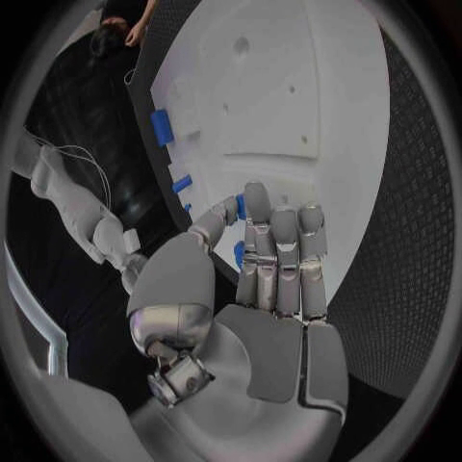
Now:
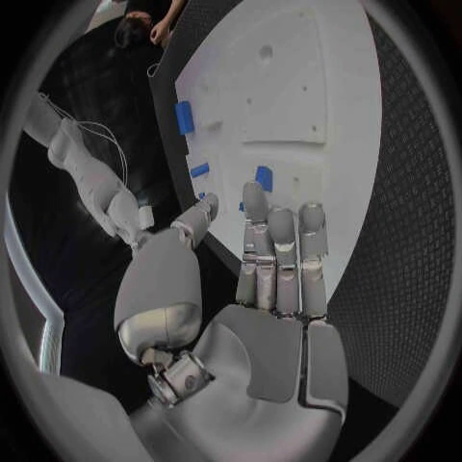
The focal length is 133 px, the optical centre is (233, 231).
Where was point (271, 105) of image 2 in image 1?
[253, 111]
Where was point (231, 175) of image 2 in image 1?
[215, 188]
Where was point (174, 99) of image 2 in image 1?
[151, 107]
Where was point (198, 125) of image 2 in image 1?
[177, 135]
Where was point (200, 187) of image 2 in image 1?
[186, 199]
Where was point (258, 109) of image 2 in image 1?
[238, 116]
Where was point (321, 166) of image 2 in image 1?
[315, 181]
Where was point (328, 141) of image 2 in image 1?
[322, 152]
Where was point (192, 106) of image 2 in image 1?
[168, 114]
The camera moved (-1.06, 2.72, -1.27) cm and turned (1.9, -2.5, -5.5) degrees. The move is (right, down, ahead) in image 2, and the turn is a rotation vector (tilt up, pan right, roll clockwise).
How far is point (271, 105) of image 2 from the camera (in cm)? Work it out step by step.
Match in image 1: (253, 111)
Lens distortion: too large to triangulate
Estimated depth ~ 11.2 cm
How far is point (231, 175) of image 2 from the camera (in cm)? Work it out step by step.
Match in image 1: (215, 188)
Lens distortion: too large to triangulate
Estimated depth ~ 22.5 cm
